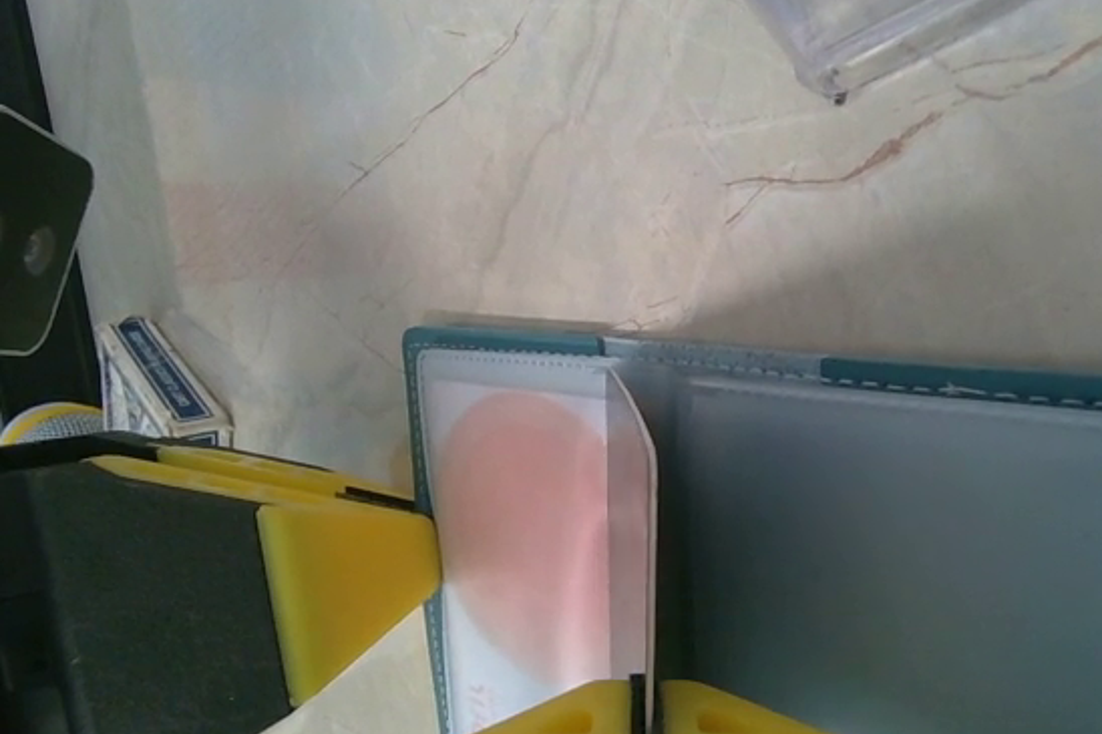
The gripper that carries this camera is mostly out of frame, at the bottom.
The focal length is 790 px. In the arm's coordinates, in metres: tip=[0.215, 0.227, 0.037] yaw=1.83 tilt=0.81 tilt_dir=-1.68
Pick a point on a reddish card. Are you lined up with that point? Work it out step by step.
Reddish card: at (529, 501)
Going straight down, the gripper lands at: (775, 648)
Offset right in the image: about -0.053 m
Offset up in the image: about 0.011 m
Image right, in the arm's axes = (cos(yaw), sin(yaw)) = (cos(1.83), sin(1.83)) = (-0.256, 0.967)
Image up, in the arm's axes = (-sin(yaw), cos(yaw)) = (-0.967, -0.256)
Move = offset right * image right + offset up * image up = -0.053 * (-0.256, 0.967) + 0.011 * (-0.967, -0.256) = (0.003, -0.054) m
New position = tip + move = (0.215, 0.227) + (0.003, -0.054) = (0.218, 0.173) m
Distance to move = sqrt(0.003^2 + (-0.054)^2) = 0.054 m
Lined up (within 0.02 m)? 0.054 >= 0.02, so no
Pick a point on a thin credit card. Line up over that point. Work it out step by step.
Thin credit card: at (634, 523)
Going straight down, the gripper lands at: (775, 648)
Offset right in the image: about -0.026 m
Offset up in the image: about 0.013 m
Image right, in the arm's axes = (cos(yaw), sin(yaw)) = (cos(1.83), sin(1.83)) = (-0.256, 0.967)
Image up, in the arm's axes = (-sin(yaw), cos(yaw)) = (-0.967, -0.256)
Move = offset right * image right + offset up * image up = -0.026 * (-0.256, 0.967) + 0.013 * (-0.967, -0.256) = (-0.006, -0.028) m
New position = tip + move = (0.215, 0.227) + (-0.006, -0.028) = (0.209, 0.199) m
Distance to move = sqrt((-0.006)^2 + (-0.028)^2) = 0.029 m
Lined up before the move (within 0.02 m)? 0.029 >= 0.02, so no
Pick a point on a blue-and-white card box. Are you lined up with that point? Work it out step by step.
Blue-and-white card box: at (161, 385)
Going straight down, the gripper lands at: (775, 648)
Offset right in the image: about -0.254 m
Offset up in the image: about 0.015 m
Image right, in the arm's axes = (cos(yaw), sin(yaw)) = (cos(1.83), sin(1.83)) = (-0.256, 0.967)
Image up, in the arm's axes = (-sin(yaw), cos(yaw)) = (-0.967, -0.256)
Move = offset right * image right + offset up * image up = -0.254 * (-0.256, 0.967) + 0.015 * (-0.967, -0.256) = (0.051, -0.249) m
New position = tip + move = (0.215, 0.227) + (0.051, -0.249) = (0.266, -0.022) m
Distance to move = sqrt(0.051^2 + (-0.249)^2) = 0.254 m
Lined up (within 0.02 m)? 0.254 >= 0.02, so no
